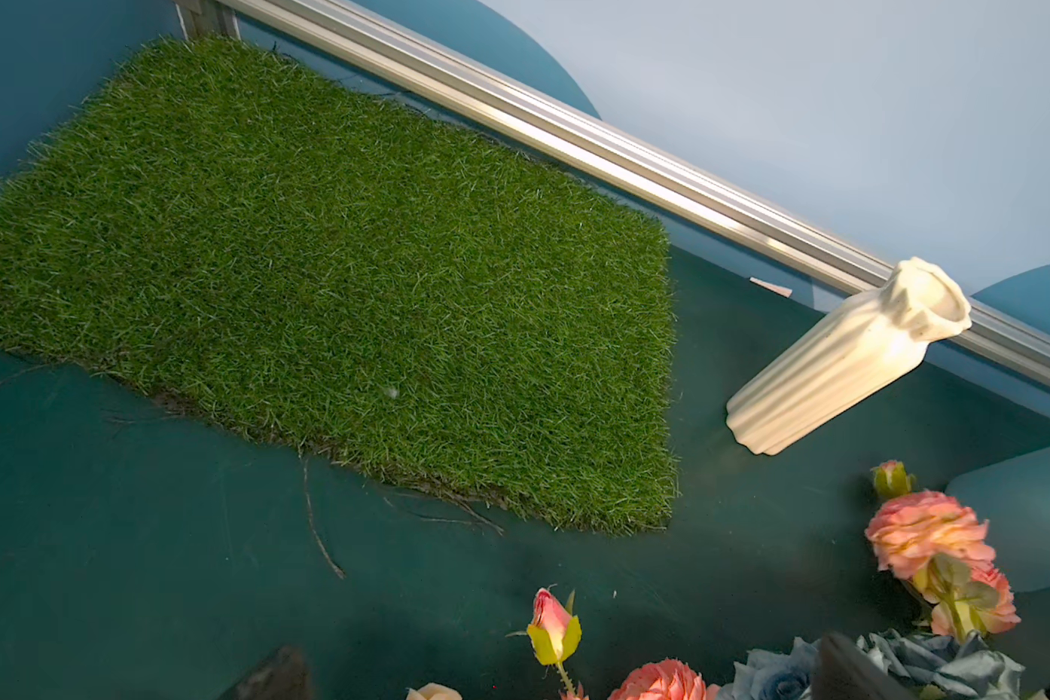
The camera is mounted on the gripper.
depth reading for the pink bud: 26.4 cm
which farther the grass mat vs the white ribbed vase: The grass mat
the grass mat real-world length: 47.8 cm
